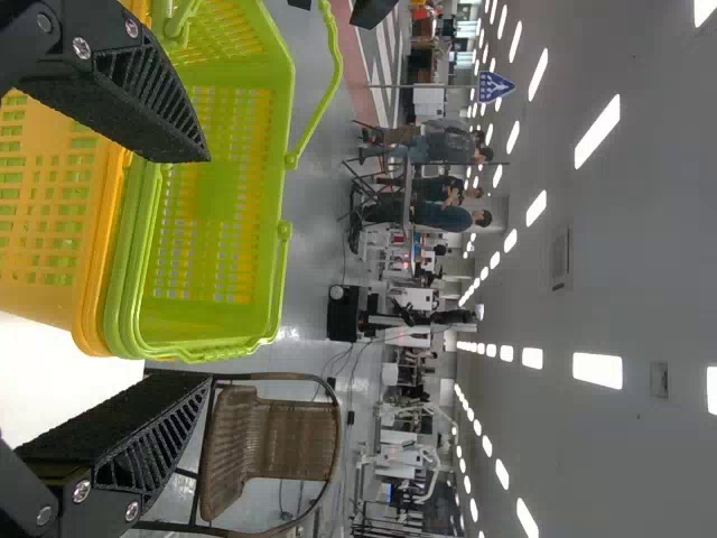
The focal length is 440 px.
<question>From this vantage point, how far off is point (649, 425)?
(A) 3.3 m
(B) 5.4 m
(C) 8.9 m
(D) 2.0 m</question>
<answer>A</answer>
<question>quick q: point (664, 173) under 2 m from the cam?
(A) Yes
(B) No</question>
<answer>B</answer>
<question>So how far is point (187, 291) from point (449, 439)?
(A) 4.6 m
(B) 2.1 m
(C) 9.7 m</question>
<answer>C</answer>
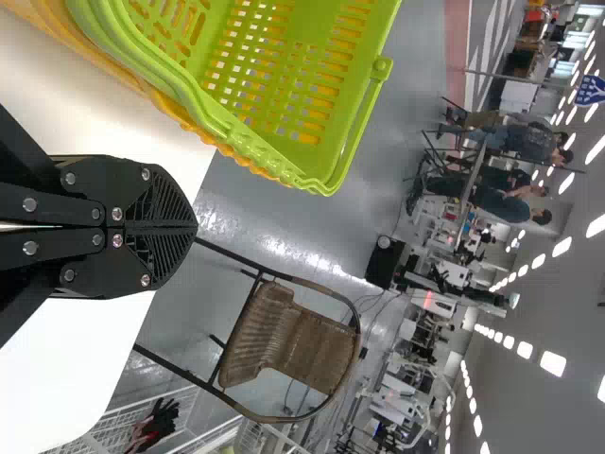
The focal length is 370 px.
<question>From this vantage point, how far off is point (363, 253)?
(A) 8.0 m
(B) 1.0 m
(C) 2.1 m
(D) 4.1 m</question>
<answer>D</answer>
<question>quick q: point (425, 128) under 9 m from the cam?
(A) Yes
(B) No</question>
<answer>A</answer>
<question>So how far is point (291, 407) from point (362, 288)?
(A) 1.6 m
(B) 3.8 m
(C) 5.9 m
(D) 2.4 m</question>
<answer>A</answer>
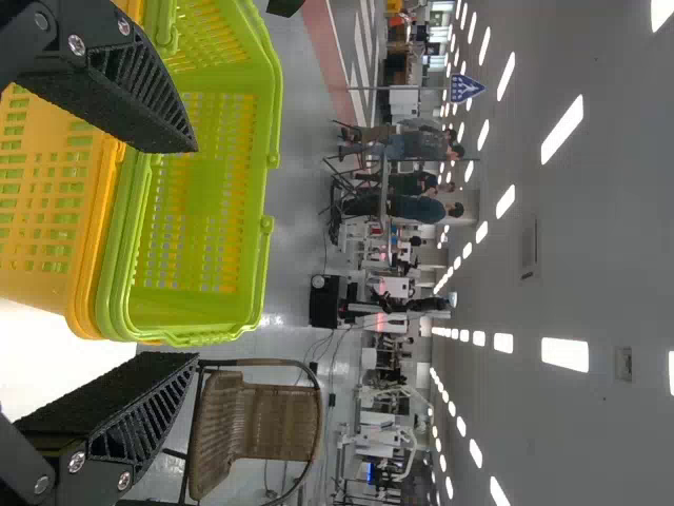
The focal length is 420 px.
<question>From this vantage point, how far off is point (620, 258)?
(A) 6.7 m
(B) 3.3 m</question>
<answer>B</answer>
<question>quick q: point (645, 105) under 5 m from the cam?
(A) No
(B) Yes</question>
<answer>B</answer>
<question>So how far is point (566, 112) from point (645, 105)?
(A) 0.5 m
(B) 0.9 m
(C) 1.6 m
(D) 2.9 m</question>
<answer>C</answer>
